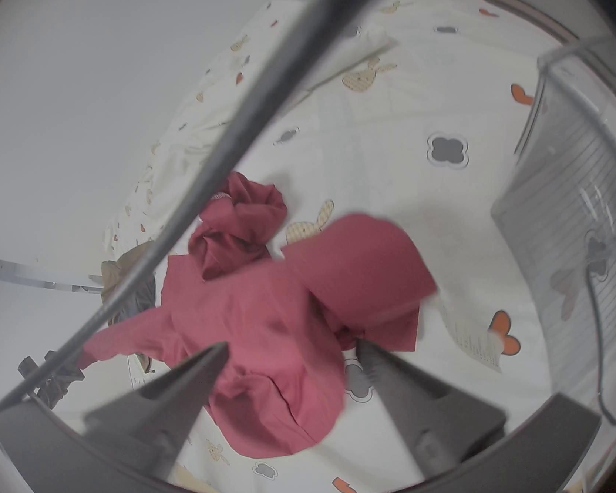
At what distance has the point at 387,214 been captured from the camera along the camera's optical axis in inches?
7.46

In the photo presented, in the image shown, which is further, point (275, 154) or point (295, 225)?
point (275, 154)

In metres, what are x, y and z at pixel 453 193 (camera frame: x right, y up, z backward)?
(0.140, 0.051, -0.157)

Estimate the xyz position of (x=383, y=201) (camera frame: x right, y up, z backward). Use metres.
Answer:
(0.080, 0.047, -0.194)

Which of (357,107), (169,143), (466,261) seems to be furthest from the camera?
(169,143)

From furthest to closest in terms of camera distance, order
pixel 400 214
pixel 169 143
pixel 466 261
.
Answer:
pixel 169 143, pixel 400 214, pixel 466 261

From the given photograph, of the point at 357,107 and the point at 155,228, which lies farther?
the point at 155,228

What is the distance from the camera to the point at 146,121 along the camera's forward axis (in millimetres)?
604

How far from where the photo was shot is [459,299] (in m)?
0.141

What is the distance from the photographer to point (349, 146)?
0.226 m

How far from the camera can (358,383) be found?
0.171 metres

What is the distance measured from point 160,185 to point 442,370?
72.0 cm

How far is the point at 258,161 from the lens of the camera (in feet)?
1.031

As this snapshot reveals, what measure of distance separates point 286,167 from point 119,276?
26.69 inches

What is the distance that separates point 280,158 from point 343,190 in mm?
130

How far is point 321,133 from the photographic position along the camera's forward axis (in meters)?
0.254

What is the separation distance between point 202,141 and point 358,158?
14.00 inches

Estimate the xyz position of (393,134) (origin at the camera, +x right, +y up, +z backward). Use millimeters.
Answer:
(102, 131, -198)

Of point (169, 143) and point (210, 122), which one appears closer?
point (210, 122)

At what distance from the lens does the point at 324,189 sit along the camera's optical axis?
23.5 cm

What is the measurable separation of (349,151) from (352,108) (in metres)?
0.076

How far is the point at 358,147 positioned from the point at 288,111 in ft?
0.560

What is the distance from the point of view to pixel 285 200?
0.266 metres
